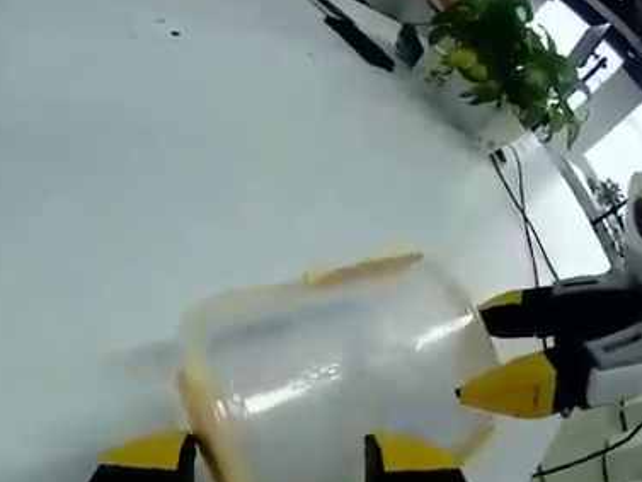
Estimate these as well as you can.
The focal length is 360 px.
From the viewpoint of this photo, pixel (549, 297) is 18.7 cm away.
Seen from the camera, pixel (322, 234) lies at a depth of 28.3 cm.
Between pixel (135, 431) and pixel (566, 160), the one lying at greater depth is pixel (566, 160).
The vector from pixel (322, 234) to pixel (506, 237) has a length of 37.0 cm.
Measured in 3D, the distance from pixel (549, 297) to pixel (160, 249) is 23.8 cm.
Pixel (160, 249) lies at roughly 20.0 cm from the camera.
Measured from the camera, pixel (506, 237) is 51.2 cm away.
